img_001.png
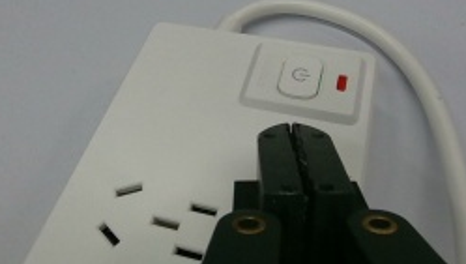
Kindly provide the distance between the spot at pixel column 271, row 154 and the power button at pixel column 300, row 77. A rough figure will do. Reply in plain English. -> ~5 cm
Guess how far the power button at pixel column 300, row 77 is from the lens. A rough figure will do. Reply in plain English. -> Maybe 13 cm.
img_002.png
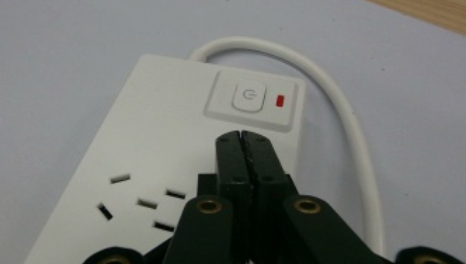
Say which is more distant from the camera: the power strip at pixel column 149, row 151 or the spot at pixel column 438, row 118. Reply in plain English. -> My answer is the spot at pixel column 438, row 118.
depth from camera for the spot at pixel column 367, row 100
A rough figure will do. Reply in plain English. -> I'd estimate 17 cm.
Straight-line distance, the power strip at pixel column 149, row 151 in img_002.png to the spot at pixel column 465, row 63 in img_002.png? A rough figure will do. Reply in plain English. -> Just about 19 cm.
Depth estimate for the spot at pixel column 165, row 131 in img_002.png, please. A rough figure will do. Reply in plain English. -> About 13 cm from the camera.
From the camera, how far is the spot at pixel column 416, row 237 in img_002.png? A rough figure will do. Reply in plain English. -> About 13 cm from the camera.
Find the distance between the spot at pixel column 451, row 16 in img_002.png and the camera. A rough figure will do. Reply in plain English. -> Roughly 25 cm from the viewpoint.
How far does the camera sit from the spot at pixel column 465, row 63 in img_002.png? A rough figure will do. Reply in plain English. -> The spot at pixel column 465, row 63 in img_002.png sits about 19 cm away.
